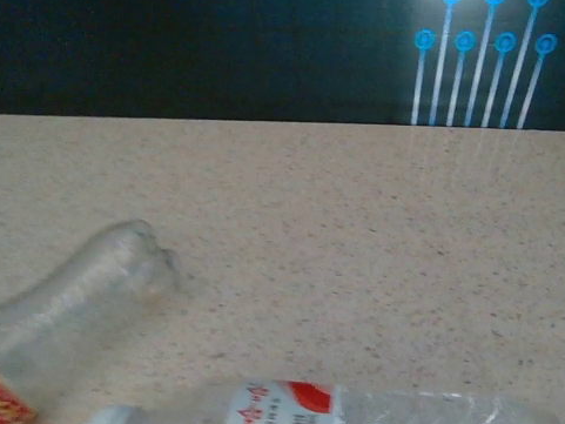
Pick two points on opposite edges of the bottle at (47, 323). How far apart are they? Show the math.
Actual size ≈ 5.8 cm
Endpoints: (23, 292), (83, 370)
Size in the image = √((83 - 23)² + (370 - 292)²) = 98 px
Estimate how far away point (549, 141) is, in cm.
46.2
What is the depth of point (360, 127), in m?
0.474
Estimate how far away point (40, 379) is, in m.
0.247
